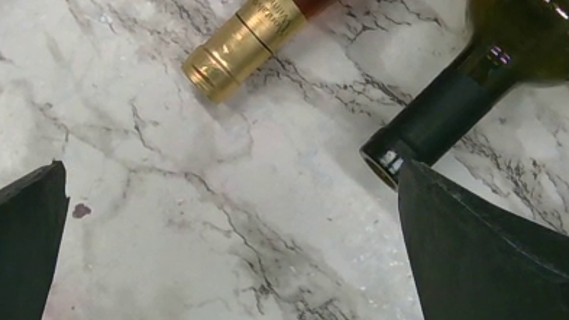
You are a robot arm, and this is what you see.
- How much do the fingers need to go left or right to get in line with the green wine bottle at pixel (x=552, y=13), in centimeters?
- 13.7 cm right
- Along the gripper's pointing direction, how far is the fingertip plane from the green wine bottle at pixel (x=552, y=13), in centimeters?
- about 10.7 cm
